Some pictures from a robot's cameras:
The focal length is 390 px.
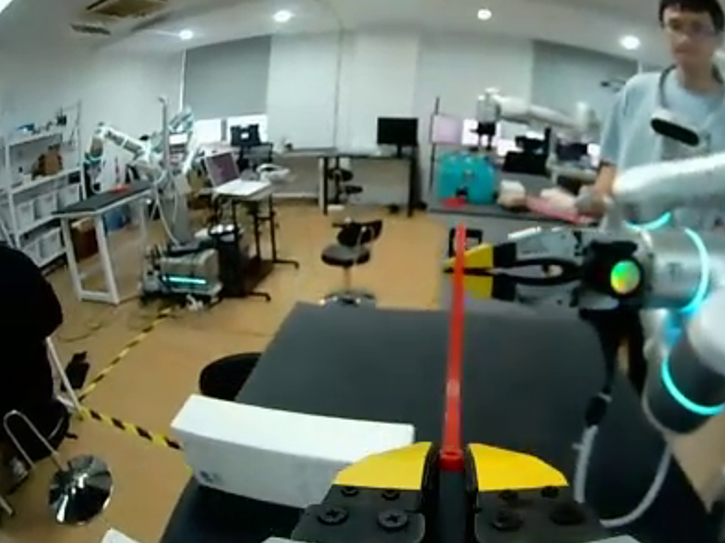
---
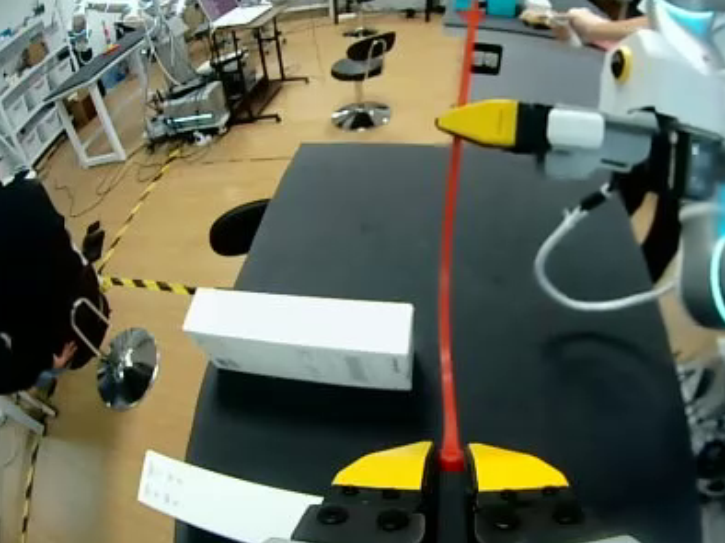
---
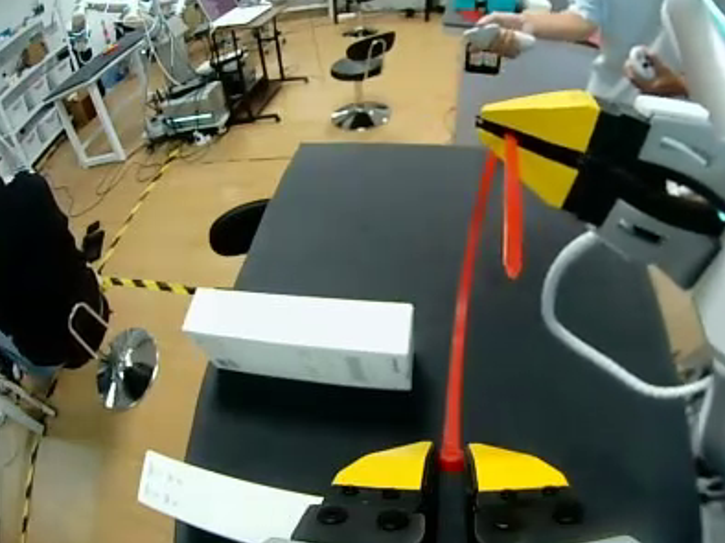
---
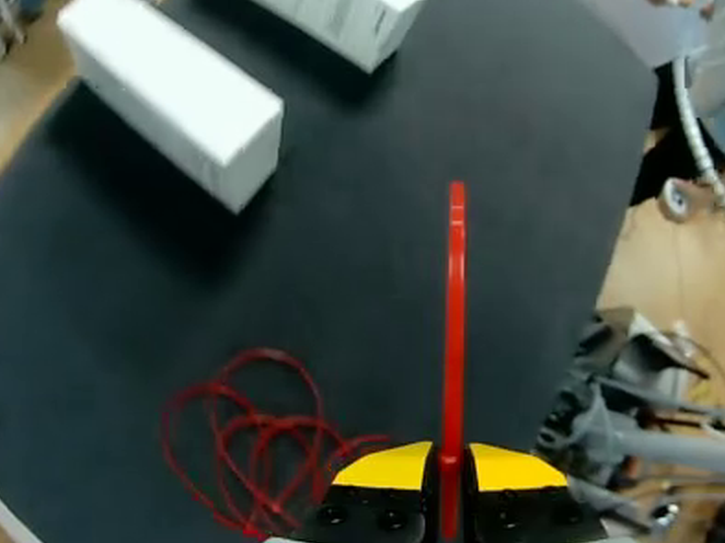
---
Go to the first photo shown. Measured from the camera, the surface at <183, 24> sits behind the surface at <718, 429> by 2.48 m.
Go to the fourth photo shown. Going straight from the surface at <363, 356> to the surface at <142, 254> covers 0.23 m.
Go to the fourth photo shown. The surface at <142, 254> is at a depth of 0.32 m.
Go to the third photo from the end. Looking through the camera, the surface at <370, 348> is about 0.40 m away.
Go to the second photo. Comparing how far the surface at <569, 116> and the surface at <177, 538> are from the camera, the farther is the surface at <177, 538>.
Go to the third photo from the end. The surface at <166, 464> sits 0.34 m from the camera.
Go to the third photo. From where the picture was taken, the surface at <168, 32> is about 2.09 m away.
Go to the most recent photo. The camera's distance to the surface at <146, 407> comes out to 0.30 m.
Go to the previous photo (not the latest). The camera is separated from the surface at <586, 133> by 0.13 m.
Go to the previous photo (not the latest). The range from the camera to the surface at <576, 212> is 0.15 m.
